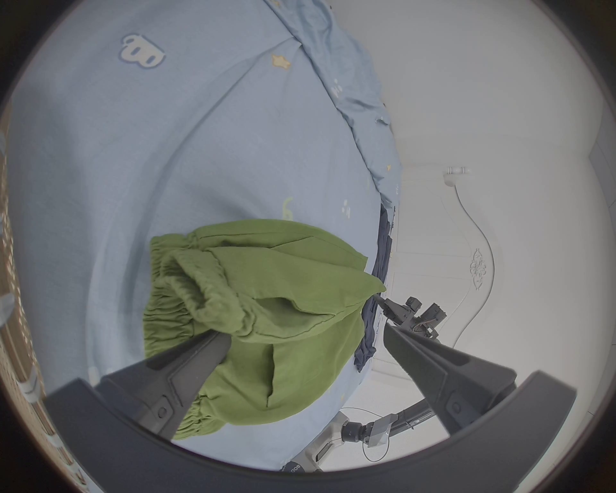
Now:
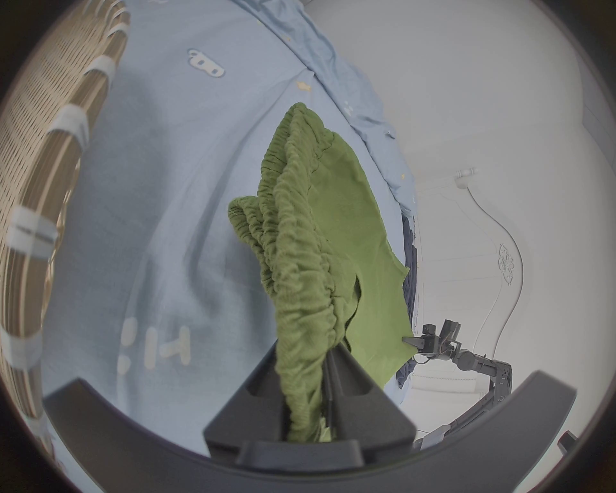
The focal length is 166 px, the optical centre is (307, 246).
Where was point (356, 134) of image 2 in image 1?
[342, 117]
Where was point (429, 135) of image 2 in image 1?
[426, 125]
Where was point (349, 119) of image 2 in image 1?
[336, 101]
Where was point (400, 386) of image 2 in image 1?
[359, 370]
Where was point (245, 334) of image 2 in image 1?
hidden
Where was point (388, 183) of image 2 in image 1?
[371, 173]
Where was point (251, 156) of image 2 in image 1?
[184, 174]
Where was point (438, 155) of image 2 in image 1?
[431, 146]
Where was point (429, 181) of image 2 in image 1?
[417, 171]
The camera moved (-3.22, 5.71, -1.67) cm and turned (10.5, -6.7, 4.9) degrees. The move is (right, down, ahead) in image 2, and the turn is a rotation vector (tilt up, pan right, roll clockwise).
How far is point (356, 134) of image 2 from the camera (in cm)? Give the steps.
Same point in image 1: (342, 117)
Lens distortion: too large to triangulate
Depth: about 39.6 cm
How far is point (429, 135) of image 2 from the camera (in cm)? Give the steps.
Same point in image 1: (426, 125)
Lens distortion: too large to triangulate
Depth: about 112.5 cm
